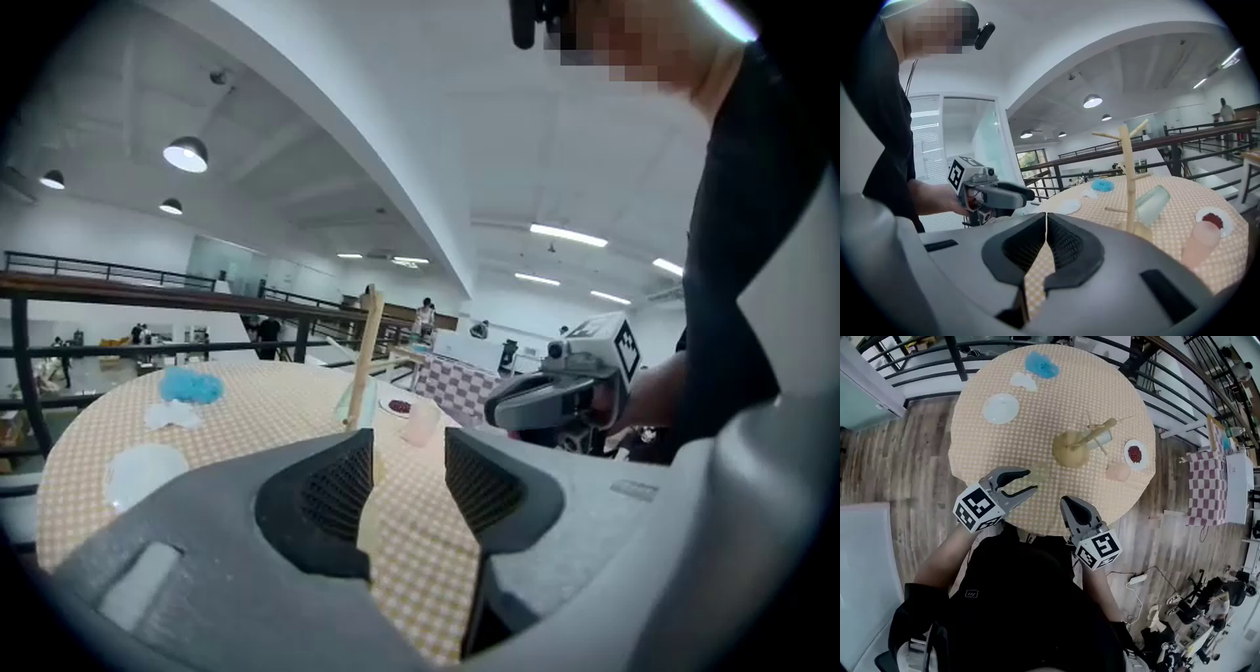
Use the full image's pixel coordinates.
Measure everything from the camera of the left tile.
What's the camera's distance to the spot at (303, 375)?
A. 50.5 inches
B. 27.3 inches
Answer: B. 27.3 inches
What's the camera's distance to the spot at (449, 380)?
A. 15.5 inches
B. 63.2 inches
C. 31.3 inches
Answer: B. 63.2 inches
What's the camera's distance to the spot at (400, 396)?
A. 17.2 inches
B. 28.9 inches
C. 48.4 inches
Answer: B. 28.9 inches
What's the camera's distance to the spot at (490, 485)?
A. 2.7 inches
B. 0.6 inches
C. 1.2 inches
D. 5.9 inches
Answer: A. 2.7 inches
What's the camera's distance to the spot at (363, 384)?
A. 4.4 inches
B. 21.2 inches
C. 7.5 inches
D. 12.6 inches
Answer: D. 12.6 inches
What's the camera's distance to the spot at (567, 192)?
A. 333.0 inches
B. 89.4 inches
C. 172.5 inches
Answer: B. 89.4 inches
